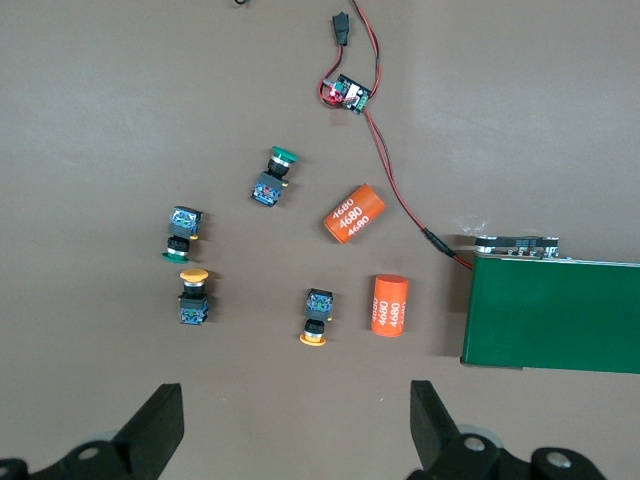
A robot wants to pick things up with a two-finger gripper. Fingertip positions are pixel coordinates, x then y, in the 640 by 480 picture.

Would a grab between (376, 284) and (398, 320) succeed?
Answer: No

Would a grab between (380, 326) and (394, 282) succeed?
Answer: No

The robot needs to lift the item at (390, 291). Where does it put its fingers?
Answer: [[365, 300], [409, 304]]

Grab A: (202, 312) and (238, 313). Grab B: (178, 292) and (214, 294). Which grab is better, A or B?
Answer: B

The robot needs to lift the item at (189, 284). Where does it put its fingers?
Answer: [[177, 292], [215, 296]]

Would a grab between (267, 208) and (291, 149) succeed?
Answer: Yes

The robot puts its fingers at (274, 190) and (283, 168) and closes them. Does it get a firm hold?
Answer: No

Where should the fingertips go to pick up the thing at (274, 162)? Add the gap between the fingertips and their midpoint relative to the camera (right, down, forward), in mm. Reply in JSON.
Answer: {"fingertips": [[257, 168], [294, 186]], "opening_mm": 58, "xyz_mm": [-66, -94, 548]}

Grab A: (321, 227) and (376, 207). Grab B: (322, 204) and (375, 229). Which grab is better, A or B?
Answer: B

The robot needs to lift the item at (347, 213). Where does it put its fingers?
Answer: [[338, 195], [368, 230]]

